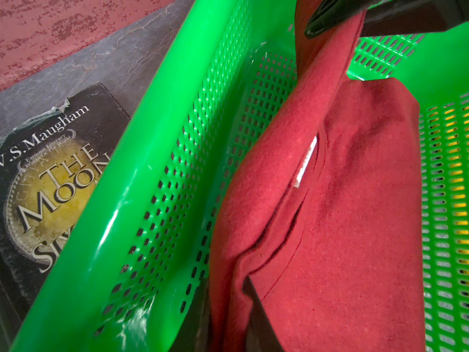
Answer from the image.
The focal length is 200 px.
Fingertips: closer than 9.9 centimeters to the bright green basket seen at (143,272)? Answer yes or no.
yes

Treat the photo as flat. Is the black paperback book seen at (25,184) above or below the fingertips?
above

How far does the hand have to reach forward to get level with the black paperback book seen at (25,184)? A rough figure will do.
3 inches

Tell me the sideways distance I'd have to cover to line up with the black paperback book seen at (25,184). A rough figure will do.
7 inches to the left

